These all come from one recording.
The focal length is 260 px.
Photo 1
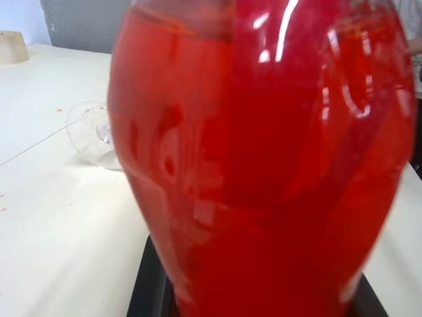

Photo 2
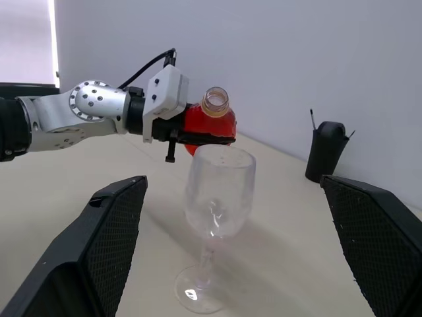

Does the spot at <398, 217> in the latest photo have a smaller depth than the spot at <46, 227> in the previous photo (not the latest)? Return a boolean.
True
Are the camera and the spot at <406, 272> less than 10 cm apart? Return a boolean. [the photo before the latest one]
False
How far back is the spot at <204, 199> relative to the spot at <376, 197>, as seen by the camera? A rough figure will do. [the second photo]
18 cm.
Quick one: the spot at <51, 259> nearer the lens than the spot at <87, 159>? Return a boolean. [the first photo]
True
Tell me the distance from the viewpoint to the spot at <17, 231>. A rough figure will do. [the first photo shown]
22 cm.
